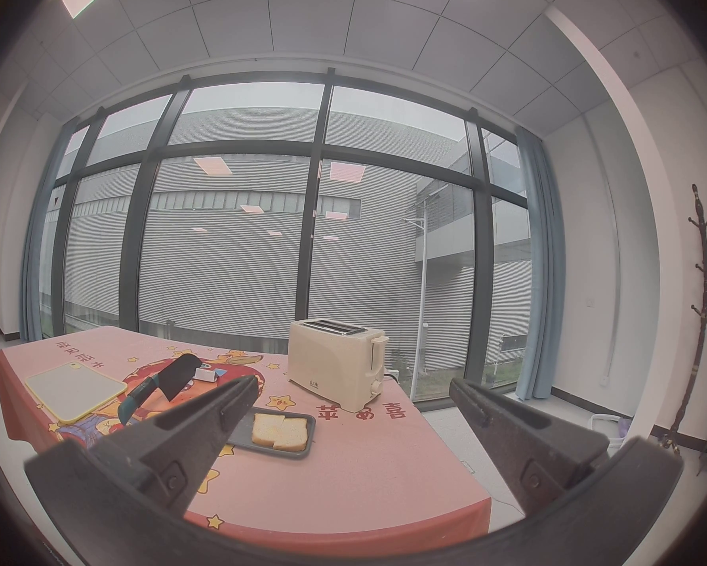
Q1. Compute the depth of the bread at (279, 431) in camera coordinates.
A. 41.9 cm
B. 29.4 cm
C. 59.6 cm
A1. B

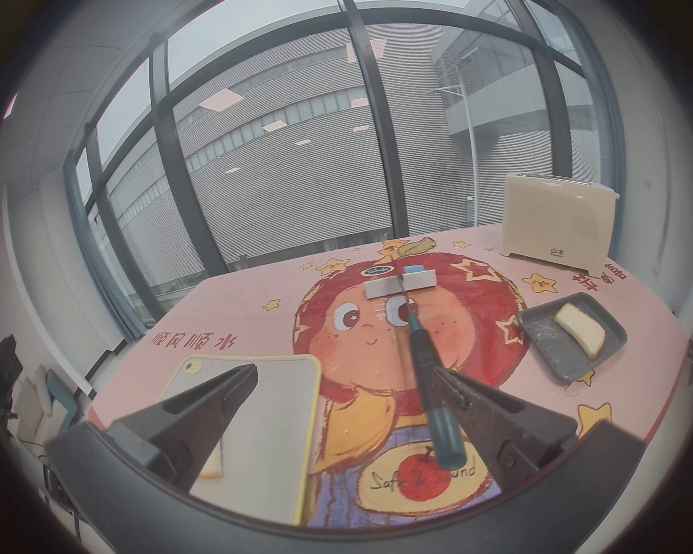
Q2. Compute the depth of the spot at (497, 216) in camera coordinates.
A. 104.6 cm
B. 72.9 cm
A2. A

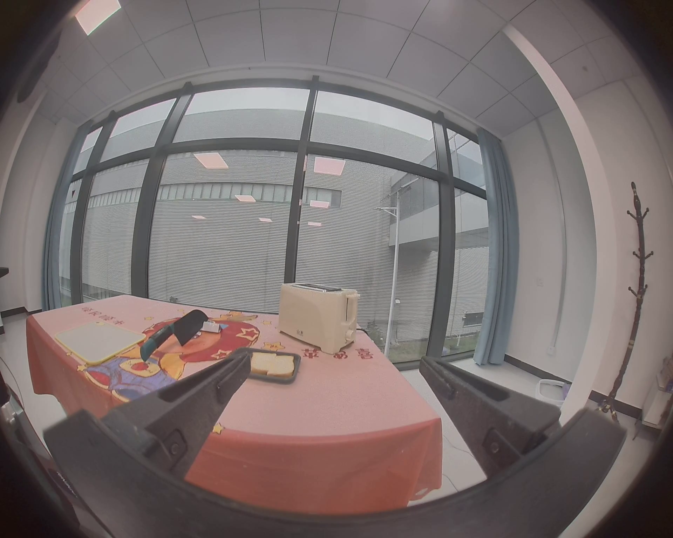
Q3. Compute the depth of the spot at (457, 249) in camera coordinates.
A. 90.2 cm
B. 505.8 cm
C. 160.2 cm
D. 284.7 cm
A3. C

